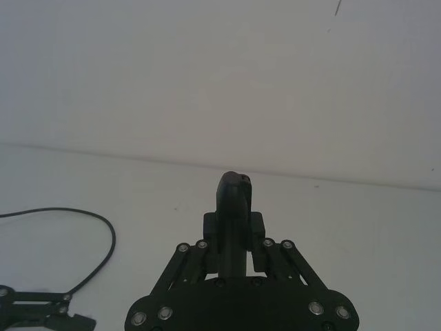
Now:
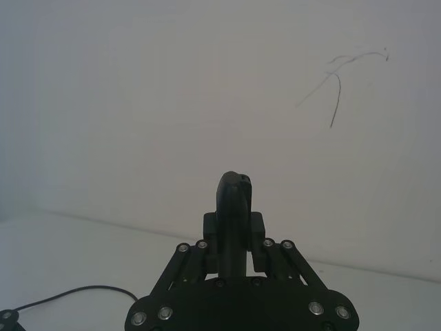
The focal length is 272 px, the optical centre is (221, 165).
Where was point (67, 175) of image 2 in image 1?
[21, 93]
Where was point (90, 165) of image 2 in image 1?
[46, 78]
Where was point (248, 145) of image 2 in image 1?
[238, 39]
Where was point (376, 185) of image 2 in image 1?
[389, 83]
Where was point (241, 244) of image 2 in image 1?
on the gripper
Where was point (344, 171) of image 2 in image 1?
[353, 67]
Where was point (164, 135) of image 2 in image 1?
[132, 31]
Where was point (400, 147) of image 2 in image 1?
[425, 30]
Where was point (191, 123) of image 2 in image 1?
[165, 13]
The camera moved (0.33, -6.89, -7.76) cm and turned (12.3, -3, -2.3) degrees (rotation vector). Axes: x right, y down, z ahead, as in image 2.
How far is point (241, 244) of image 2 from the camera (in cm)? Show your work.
Match in image 1: it moves with the camera, so can't triangulate
Estimated depth ≈ 15.2 cm
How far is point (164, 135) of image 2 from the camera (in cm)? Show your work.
Match in image 1: (132, 31)
Lens distortion: small
Corrected for the turn = (132, 31) rotated by (-12.3, 3, 2.3) degrees = (157, 96)
Parallax in y = 96 - 135 = -39 px
Pixels from centre = 96 - 165 = -69 px
Depth = (focal length * move down - pixels from centre * move ahead) / parallax = (272 * (-6.89) - (-69) * (-7.76)) / (-39) = (-1874.08 - 535.44) / (-39) = -2409.52 / (-39) = 61.8 cm
